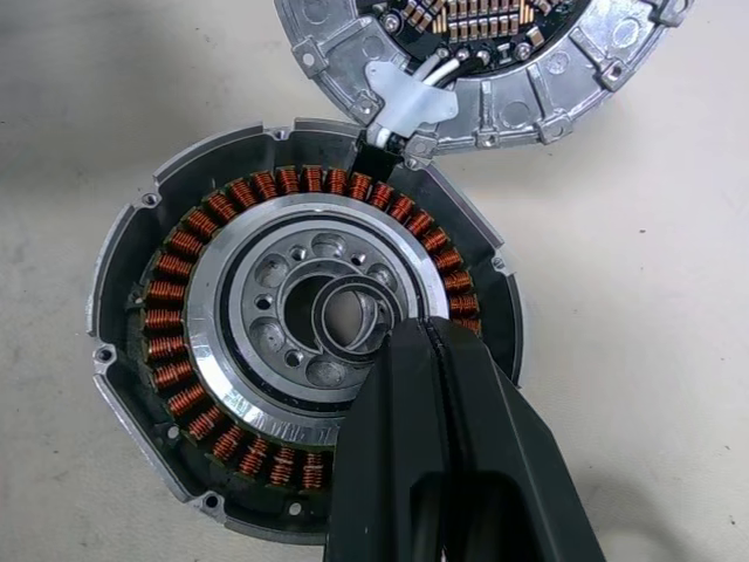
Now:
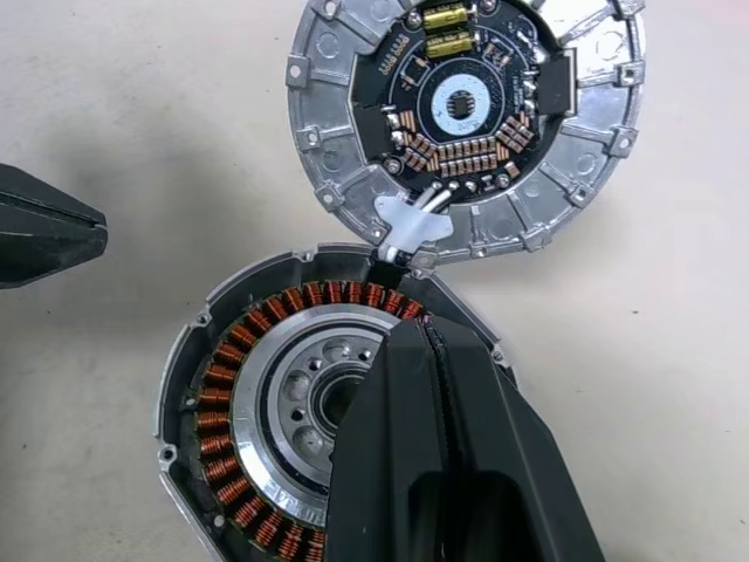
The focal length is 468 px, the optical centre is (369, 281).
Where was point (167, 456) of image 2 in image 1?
[105, 357]
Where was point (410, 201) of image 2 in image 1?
[408, 71]
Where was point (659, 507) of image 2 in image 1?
[646, 430]
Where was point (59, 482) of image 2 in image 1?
out of view
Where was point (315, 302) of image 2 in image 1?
[289, 190]
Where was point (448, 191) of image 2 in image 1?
[456, 60]
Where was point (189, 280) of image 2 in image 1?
[139, 162]
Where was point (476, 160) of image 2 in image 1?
[494, 22]
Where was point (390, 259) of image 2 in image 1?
[380, 143]
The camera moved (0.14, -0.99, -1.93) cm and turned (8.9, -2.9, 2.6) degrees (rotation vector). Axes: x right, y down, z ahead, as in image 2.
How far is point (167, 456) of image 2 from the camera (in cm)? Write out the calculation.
In image 1: (105, 357)
Lens distortion: small
Without the rotation = (105, 357) rotated by (-8.9, 2.9, -2.6) degrees = (131, 443)
Disparity in x = 131 - 167 = -36 px
Pixels from centre = 131 - 369 = -238 px
Depth = (focal length * move right - pixels from centre * move ahead) / disparity = (468 * 0.14 - (-238) * (-1.93)) / (-36) = (65.52 - 459.34) / (-36) = -393.82 / (-36) = 10.9 cm
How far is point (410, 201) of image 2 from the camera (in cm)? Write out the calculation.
In image 1: (408, 71)
Lens distortion: small
Without the rotation = (408, 71) rotated by (-8.9, 2.9, -2.6) degrees = (422, 151)
Disparity in y = 151 - 201 = -50 px
Pixels from centre = 151 - 281 = -130 px
Depth = (focal length * move down - pixels from centre * move ahead) / disparity = (468 * (-0.99) - (-130) * (-1.93)) / (-50) = (-463.32 - 250.9) / (-50) = -714.22 / (-50) = 14.3 cm
